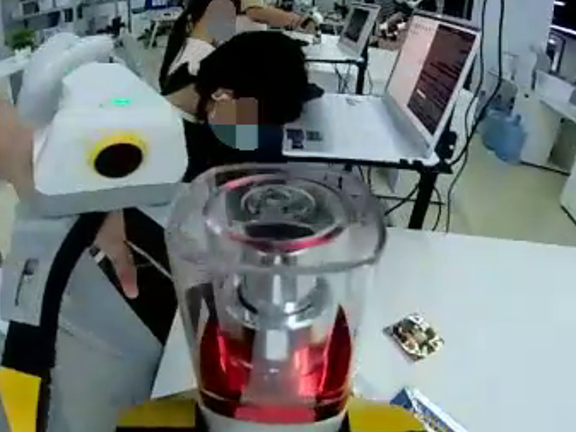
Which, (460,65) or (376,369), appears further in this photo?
(460,65)

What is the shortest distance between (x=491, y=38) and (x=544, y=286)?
401.0 cm

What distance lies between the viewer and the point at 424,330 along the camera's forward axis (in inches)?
17.12

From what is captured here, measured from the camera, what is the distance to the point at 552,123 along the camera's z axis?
9.037 ft

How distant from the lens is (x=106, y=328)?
0.32m

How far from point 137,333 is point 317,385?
34.5 cm

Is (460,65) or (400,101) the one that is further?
(400,101)

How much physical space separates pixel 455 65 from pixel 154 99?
1.718ft

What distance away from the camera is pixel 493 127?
3072 mm

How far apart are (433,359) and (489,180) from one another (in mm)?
2717

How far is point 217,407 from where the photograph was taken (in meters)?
0.08

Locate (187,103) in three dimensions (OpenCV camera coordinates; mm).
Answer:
(-197, -226, 670)

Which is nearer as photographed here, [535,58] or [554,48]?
[535,58]

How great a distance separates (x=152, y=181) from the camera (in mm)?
165

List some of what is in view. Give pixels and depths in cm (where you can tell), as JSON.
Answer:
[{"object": "white table", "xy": [571, 395]}, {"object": "white pump bottle", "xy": [272, 344], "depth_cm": 6.9}]

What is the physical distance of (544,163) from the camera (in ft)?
9.79

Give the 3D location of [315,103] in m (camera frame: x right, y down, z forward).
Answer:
(0.061, -0.250, 0.768)

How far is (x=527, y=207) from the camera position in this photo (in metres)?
2.31
